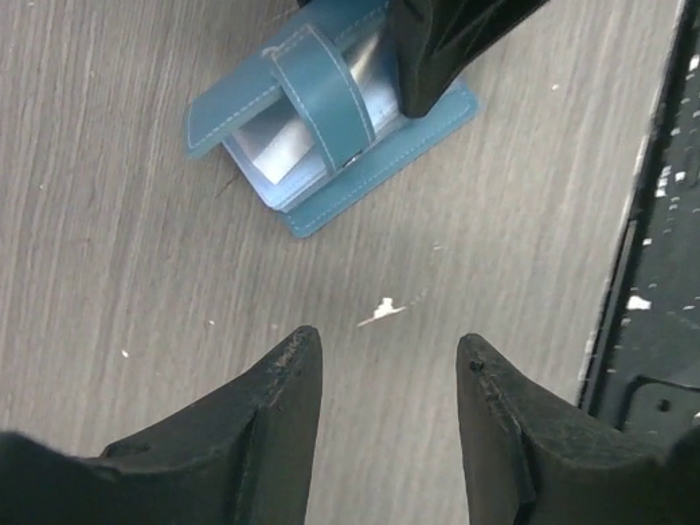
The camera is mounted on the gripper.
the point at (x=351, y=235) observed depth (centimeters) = 27.4
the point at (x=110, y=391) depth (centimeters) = 28.9
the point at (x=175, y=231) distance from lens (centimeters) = 28.2
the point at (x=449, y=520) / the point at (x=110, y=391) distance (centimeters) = 17.6
